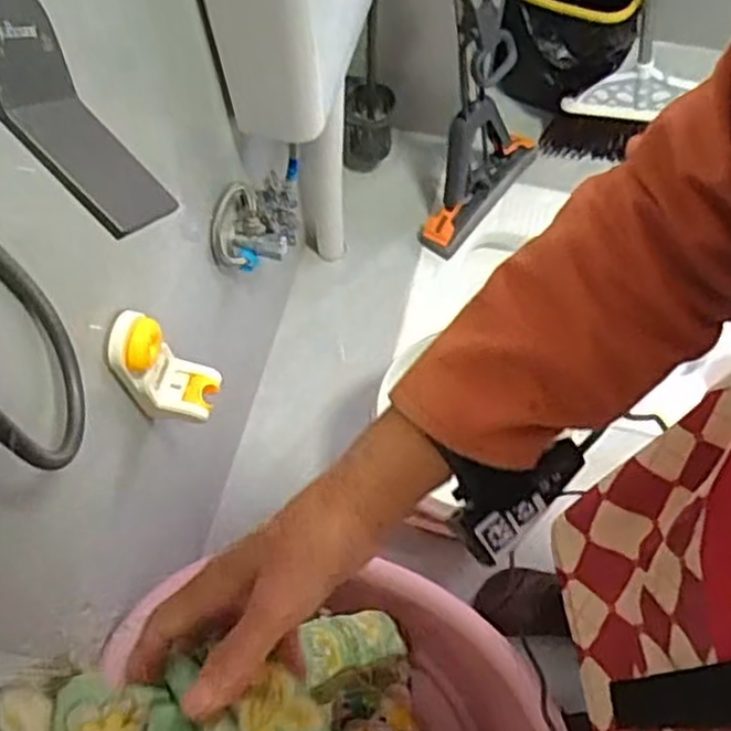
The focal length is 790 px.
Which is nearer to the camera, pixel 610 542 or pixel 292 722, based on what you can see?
pixel 292 722

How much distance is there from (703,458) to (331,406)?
2.889 feet

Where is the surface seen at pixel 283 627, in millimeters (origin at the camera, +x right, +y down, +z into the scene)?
(-35, 113, 339)

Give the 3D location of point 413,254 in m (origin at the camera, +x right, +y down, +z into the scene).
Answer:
(0.091, -0.211, 1.501)

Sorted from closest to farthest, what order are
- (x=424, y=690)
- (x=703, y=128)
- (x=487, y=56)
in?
1. (x=703, y=128)
2. (x=424, y=690)
3. (x=487, y=56)

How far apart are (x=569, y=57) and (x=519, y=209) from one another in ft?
0.91

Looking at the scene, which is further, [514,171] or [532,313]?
[514,171]

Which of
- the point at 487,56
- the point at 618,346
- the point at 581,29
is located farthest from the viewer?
the point at 581,29

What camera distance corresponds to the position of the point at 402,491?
1.163ft

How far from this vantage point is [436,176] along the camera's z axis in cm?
155.0

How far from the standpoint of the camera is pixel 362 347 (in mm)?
1426

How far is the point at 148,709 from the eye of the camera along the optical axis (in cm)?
33.4

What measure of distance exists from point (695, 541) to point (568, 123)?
4.061ft

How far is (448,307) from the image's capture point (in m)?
1.47

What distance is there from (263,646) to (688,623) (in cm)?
28.0

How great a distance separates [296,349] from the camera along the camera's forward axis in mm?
1401

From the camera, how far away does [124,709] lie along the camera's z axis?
330 millimetres

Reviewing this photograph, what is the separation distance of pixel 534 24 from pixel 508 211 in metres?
0.33

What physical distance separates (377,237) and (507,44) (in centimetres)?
41.0

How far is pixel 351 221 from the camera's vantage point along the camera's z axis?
1.47 metres

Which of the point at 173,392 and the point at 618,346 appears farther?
the point at 173,392

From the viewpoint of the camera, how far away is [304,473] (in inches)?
51.97

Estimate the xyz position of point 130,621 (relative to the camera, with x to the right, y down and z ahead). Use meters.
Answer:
(-0.262, 0.286, 0.872)
